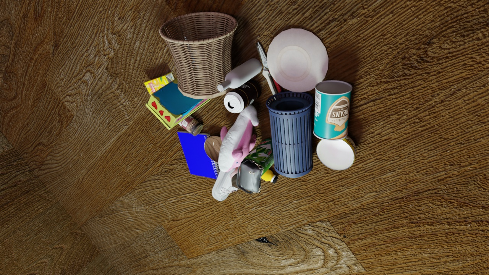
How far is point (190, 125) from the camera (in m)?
1.35
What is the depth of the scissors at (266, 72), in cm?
109.3
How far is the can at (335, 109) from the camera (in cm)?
99.7
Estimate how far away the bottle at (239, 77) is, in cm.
105.3
